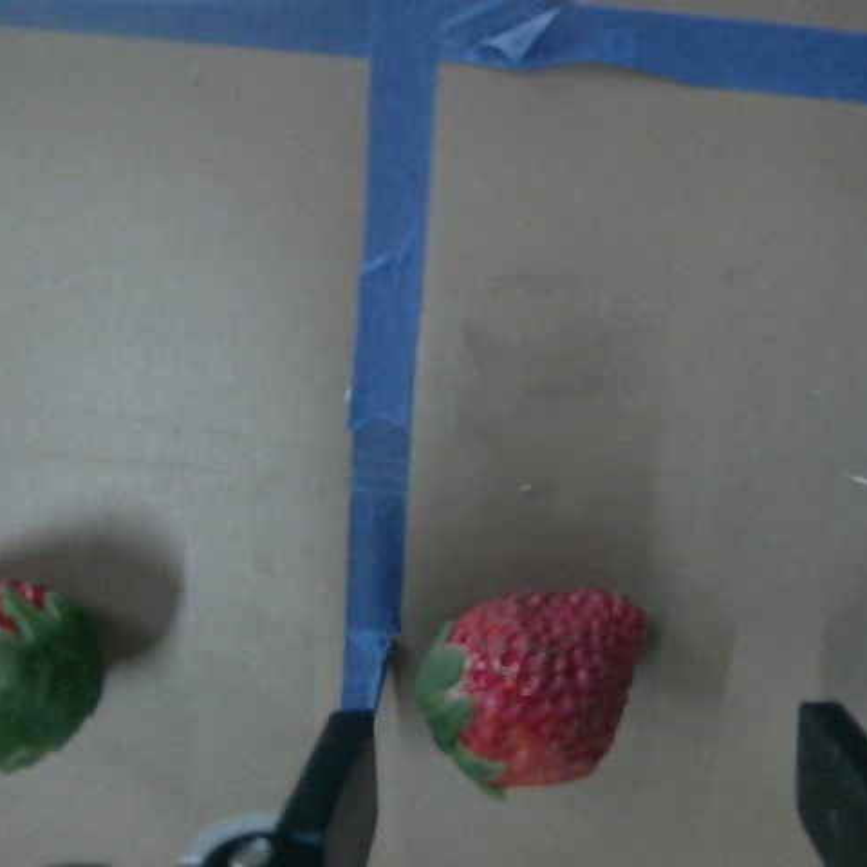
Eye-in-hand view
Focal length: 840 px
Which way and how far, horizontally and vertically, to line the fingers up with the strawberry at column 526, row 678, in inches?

Left 0.4 in, then up 0.9 in.

